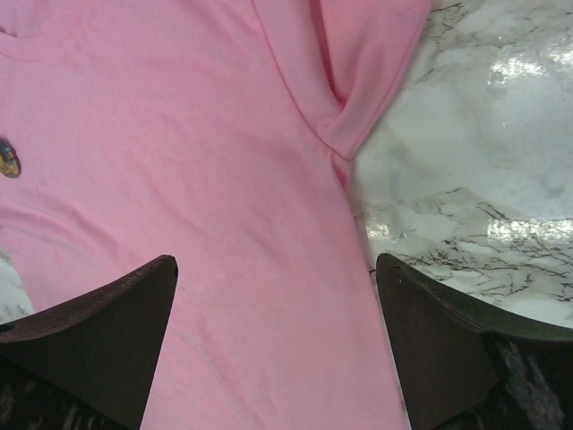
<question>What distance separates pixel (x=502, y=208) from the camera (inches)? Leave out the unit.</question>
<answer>7.7</answer>
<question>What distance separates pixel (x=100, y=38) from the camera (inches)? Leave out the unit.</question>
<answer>10.6</answer>
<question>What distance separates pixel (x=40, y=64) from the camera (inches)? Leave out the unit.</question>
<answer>12.0</answer>
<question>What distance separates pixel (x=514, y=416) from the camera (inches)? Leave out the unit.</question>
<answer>2.5</answer>
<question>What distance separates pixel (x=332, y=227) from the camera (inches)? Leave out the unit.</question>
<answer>9.4</answer>
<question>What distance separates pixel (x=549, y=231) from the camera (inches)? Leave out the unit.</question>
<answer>7.5</answer>
